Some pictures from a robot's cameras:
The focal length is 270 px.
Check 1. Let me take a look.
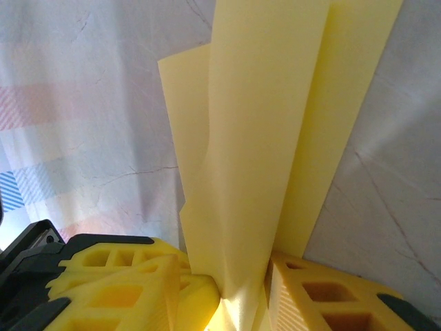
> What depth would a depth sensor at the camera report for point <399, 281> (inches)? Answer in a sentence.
The distance between the lens and point <399, 281> is 2.5 inches.
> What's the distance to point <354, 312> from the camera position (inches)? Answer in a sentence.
Point <354, 312> sits 2.3 inches from the camera.
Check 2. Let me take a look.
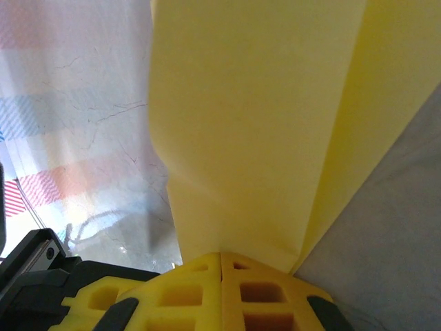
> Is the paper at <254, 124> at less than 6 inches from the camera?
yes
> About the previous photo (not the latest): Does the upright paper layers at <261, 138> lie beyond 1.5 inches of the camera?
yes
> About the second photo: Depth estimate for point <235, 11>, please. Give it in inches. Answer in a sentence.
Point <235, 11> appears at a camera distance of 2.4 inches.
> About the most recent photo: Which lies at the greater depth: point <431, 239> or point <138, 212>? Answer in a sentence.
Of point <431, 239> and point <138, 212>, the camera is farther from point <138, 212>.
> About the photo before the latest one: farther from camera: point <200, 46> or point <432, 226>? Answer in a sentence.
In terms of distance to the camera, between point <200, 46> and point <432, 226> the larger belongs to point <200, 46>.
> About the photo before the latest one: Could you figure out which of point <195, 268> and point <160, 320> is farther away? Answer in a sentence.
Of point <195, 268> and point <160, 320>, the one sitting further away is point <195, 268>.
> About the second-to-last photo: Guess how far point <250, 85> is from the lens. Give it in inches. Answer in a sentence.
The distance from the camera to point <250, 85> is 2.9 inches.
